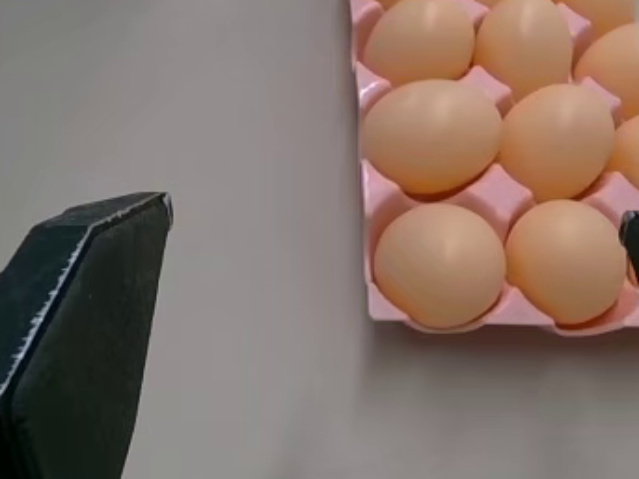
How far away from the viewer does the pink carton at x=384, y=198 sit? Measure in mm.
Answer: 243 mm.
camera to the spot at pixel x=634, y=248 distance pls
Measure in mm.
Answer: 101 mm.
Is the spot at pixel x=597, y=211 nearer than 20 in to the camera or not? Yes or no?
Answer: Yes.
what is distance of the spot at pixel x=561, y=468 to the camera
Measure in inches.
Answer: 8.9 in.
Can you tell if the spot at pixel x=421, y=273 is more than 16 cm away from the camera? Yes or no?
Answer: Yes.
